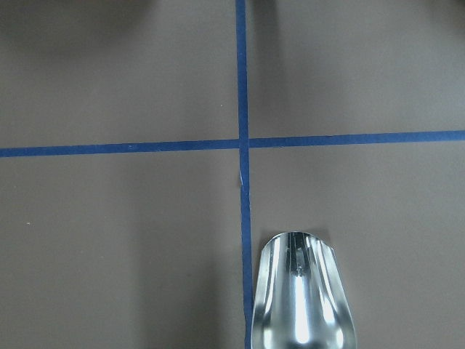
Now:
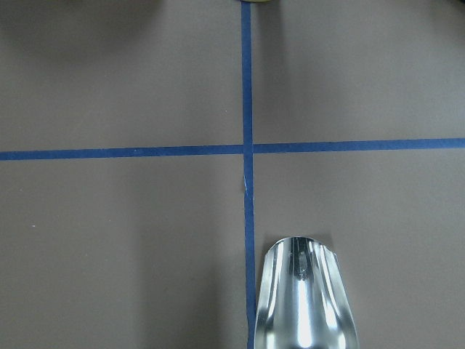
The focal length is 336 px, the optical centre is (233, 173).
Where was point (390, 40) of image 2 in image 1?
[387, 31]
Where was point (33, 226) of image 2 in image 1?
[28, 223]
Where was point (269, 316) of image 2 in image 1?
[266, 312]
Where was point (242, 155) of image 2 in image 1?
[238, 149]
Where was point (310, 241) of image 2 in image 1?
[307, 236]
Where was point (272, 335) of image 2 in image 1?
[270, 331]
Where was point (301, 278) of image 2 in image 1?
[299, 274]
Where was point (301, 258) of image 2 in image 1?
[298, 253]
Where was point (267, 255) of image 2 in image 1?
[263, 251]
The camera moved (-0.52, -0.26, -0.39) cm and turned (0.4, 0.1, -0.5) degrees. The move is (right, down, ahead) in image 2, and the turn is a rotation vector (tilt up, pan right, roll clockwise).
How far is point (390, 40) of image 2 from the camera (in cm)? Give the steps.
Match in image 1: (387, 31)
Lens distortion: small
Without the rotation = (387, 31) rotated by (-0.4, -0.1, 0.5) degrees = (387, 35)
Parallax in y = 35 - 40 = -5 px, too small to triangulate
Depth by eye: about 34.9 cm
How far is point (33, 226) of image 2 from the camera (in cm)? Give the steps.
Match in image 1: (28, 223)
Lens distortion: small
Without the rotation = (28, 223) rotated by (-0.4, -0.1, 0.5) degrees = (27, 224)
Parallax in x = 27 - 33 = -6 px, too small to triangulate
Depth by eye: about 37.5 cm
